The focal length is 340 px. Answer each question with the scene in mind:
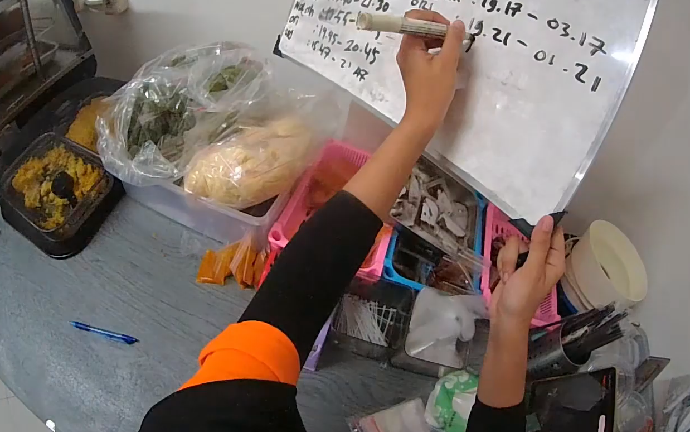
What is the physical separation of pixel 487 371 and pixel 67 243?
0.725 m

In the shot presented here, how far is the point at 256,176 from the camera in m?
0.485

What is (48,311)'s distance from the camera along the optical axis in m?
0.426

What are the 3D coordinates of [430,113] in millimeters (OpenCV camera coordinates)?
(76, -90, 287)

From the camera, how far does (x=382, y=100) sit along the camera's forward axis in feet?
1.343

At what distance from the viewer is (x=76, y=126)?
0.615 m

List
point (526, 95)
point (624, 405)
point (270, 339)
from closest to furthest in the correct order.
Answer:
point (270, 339), point (526, 95), point (624, 405)

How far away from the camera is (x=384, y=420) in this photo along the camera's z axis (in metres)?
0.469

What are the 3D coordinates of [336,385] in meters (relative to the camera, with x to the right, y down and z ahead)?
(-0.012, 0.268, 0.495)

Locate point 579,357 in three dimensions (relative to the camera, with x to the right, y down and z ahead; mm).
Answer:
(415, 255, 465)

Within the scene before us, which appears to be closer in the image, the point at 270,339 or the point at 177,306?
the point at 270,339

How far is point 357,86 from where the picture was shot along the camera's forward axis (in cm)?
44.2

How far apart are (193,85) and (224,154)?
0.405ft

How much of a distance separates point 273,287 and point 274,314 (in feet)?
0.081

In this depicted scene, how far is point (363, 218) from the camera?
1.061 feet

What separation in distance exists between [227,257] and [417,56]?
1.401ft

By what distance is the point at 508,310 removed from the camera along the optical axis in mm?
262

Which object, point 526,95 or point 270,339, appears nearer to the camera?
point 270,339

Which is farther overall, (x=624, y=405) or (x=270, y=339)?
(x=624, y=405)

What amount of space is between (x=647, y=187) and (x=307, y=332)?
40.46 inches

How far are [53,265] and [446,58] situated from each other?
73.8 centimetres

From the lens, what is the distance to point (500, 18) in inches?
10.90

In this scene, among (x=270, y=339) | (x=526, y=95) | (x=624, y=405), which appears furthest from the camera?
(x=624, y=405)
